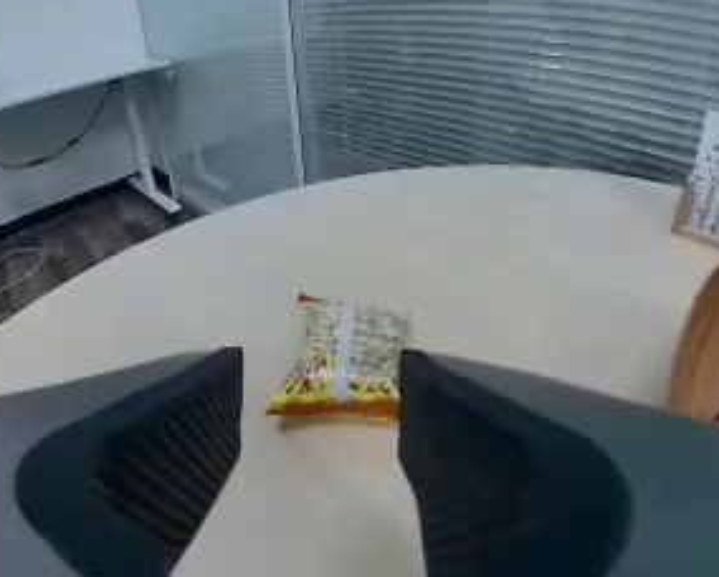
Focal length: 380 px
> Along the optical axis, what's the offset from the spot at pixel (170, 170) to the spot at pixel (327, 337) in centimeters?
-157.5
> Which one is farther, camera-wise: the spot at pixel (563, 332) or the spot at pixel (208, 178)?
spot at pixel (208, 178)
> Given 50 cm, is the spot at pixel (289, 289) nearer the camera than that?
yes
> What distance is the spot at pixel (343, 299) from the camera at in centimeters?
31.4
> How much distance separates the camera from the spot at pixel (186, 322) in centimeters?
29.2
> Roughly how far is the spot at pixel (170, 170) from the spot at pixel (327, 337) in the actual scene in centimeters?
195.8
